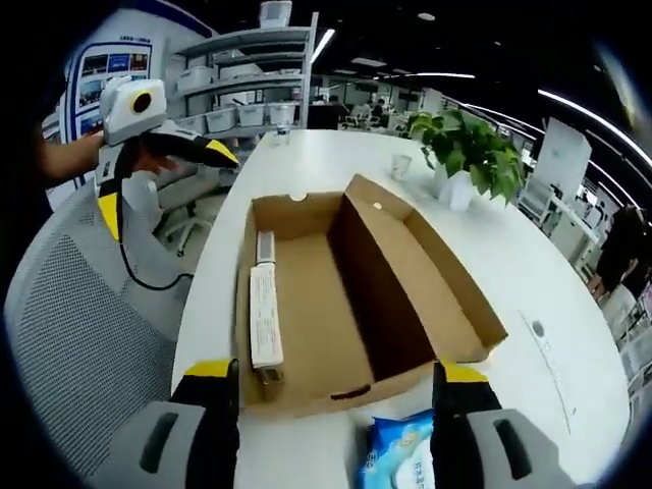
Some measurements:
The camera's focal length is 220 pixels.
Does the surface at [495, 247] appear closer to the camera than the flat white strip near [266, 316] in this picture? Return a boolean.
False
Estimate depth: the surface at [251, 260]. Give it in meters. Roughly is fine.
It's 0.26 m away.
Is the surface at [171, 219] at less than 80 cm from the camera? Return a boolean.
False
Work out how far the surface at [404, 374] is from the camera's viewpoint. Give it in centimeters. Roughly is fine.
Somewhere near 14 cm.
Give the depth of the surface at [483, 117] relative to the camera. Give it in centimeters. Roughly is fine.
It's 388 cm away.
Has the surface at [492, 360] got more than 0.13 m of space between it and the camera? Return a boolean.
True
